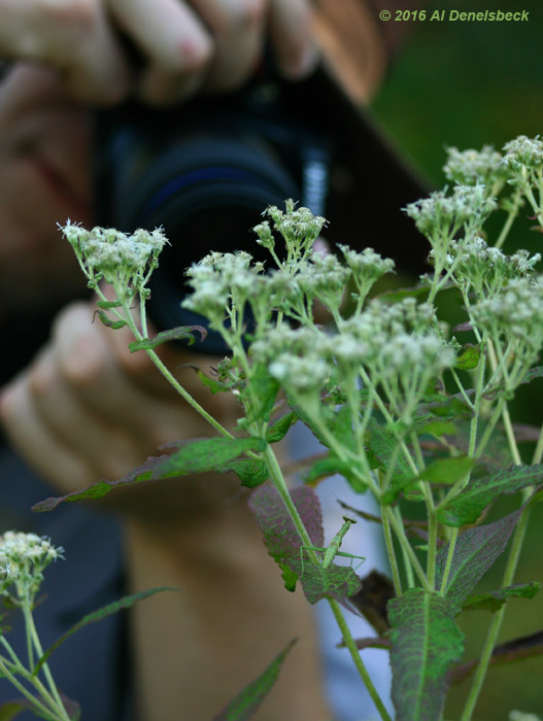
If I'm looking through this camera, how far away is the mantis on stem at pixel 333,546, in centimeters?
35.1 cm
